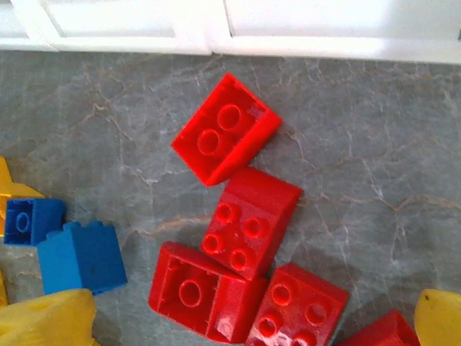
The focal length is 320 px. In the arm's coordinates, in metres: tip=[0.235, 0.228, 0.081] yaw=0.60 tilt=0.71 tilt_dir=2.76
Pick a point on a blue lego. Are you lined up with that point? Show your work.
Blue lego: pixel (80, 257)
Where the gripper would land, going straight down: (304, 279)
Gap right in the image ≈ -0.125 m
Gap up in the image ≈ 0.005 m
Image right, in the arm's axes = (cos(yaw), sin(yaw)) = (cos(0.60), sin(0.60)) = (0.825, 0.565)
Image up, in the arm's axes = (-sin(yaw), cos(yaw)) = (-0.565, 0.825)
Move = gap right × image right + gap up × image up = -0.125 × (0.825, 0.565) + 0.005 × (-0.565, 0.825) = (-0.106, -0.066) m
New position = tip + move = (0.235, 0.228) + (-0.106, -0.066) = (0.129, 0.162) m
Length of the move = √((-0.106)² + (-0.066)²) = 0.125 m
Lined up (within 0.02 m)? 0.125 ≥ 0.02, so no
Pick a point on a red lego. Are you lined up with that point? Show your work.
Red lego: pixel (232, 126)
Where the gripper would land, going straight down: (304, 279)
Gap right in the image ≈ -0.034 m
Gap up in the image ≈ 0.071 m
Image right, in the arm's axes = (cos(yaw), sin(yaw)) = (cos(0.60), sin(0.60)) = (0.825, 0.565)
Image up, in the arm's axes = (-sin(yaw), cos(yaw)) = (-0.565, 0.825)
Move = gap right × image right + gap up × image up = -0.034 × (0.825, 0.565) + 0.071 × (-0.565, 0.825) = (-0.068, 0.039) m
New position = tip + move = (0.235, 0.228) + (-0.068, 0.039) = (0.167, 0.267) m
Length of the move = √((-0.068)² + 0.039²) = 0.078 m
Lined up (within 0.02 m)? 0.078 ≥ 0.02, so no
